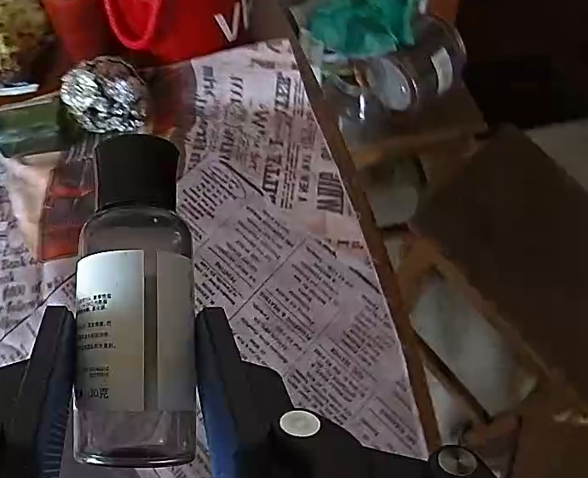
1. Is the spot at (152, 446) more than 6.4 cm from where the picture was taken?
Yes.
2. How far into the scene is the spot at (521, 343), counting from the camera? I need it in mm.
566 mm.
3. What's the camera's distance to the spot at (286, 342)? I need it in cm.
28 cm.
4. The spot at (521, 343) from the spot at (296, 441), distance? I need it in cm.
56 cm.
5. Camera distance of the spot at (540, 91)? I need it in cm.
141 cm.
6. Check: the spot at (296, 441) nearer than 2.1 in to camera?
No.
